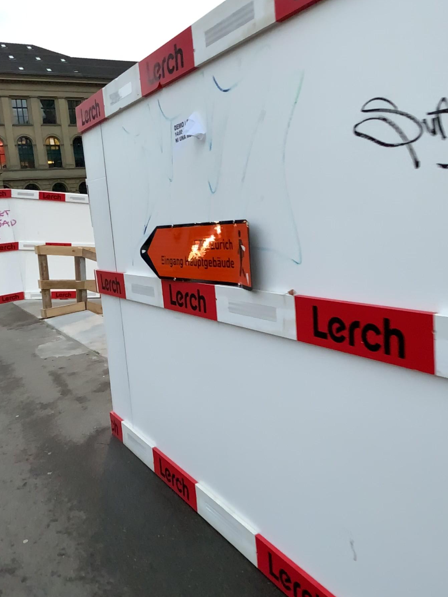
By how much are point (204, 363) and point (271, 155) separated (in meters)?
0.98

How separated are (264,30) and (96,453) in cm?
259

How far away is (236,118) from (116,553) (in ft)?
5.97

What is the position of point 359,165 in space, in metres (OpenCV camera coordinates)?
(0.35, -0.35, 1.38)

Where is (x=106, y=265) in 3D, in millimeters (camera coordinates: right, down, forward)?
(-687, -192, 3096)

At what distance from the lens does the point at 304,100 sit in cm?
151

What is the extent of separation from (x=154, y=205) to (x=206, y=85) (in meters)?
0.75

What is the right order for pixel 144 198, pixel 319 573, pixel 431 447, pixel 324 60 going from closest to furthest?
pixel 431 447 < pixel 324 60 < pixel 319 573 < pixel 144 198

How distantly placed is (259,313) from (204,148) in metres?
0.69

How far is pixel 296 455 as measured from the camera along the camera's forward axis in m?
1.82

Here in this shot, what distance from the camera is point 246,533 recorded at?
7.13ft

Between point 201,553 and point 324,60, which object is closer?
point 324,60

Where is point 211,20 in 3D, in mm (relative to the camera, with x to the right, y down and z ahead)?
(-43, -969, 1841)

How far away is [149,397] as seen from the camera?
9.73 ft

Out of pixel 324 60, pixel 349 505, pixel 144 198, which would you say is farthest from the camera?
pixel 144 198

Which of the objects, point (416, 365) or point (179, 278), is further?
point (179, 278)

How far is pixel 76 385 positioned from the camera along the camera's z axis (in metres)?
4.53

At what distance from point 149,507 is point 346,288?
1.68 m

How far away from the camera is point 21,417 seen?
12.8ft

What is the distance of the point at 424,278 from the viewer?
1268 mm

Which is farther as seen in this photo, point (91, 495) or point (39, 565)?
point (91, 495)

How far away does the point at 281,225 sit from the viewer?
171cm

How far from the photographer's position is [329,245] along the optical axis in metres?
1.53
